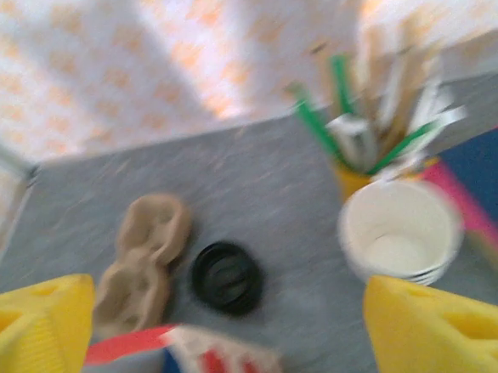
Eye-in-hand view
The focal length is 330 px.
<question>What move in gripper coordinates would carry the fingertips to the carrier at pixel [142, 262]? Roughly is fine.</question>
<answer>Left by 0.13 m, down by 0.26 m and forward by 0.30 m.</answer>
